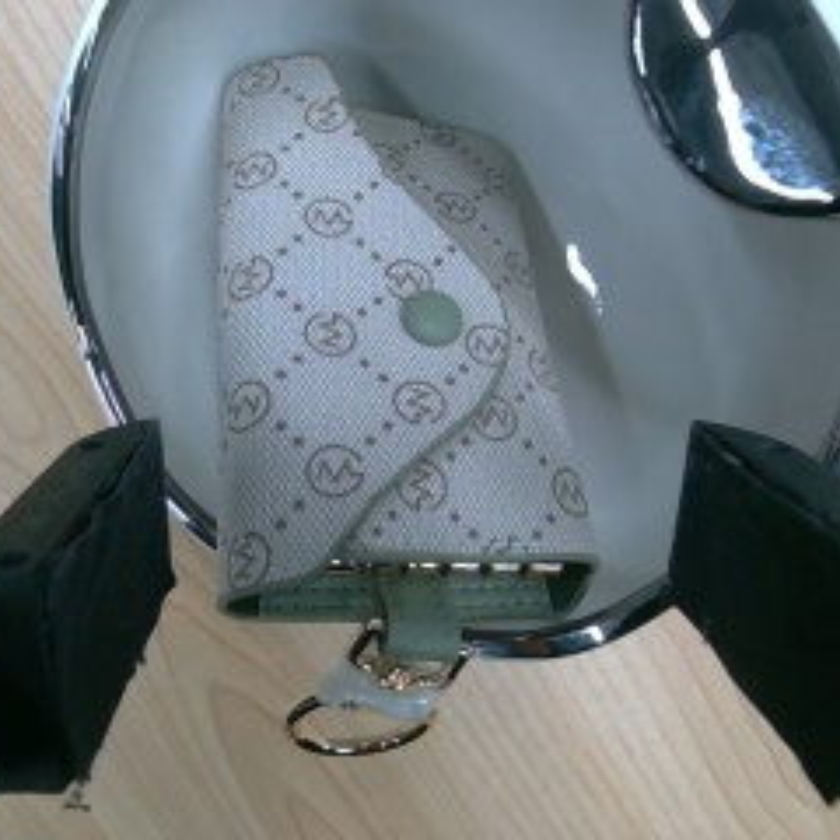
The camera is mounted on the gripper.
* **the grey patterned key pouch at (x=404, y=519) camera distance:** 11.6cm
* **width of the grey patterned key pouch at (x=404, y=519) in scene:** 5.8cm
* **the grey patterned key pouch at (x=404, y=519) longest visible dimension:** 11.7cm
